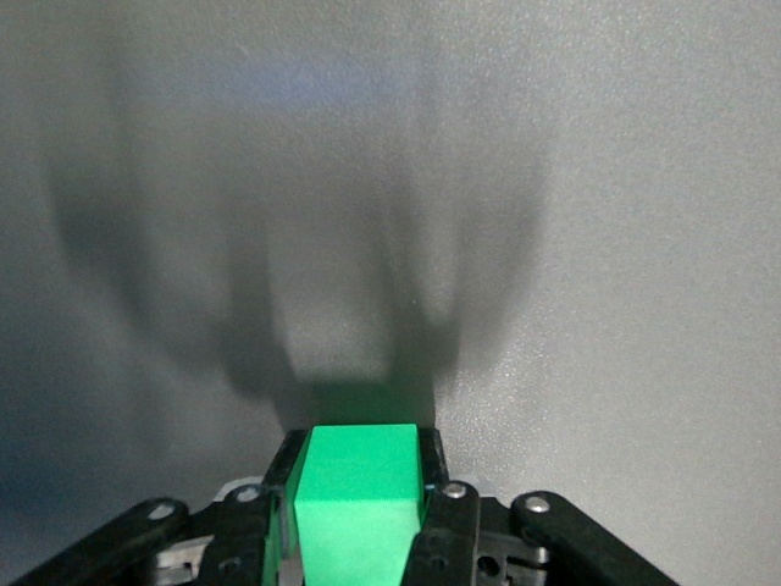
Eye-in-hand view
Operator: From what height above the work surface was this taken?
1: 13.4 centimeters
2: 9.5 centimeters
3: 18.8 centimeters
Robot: 1
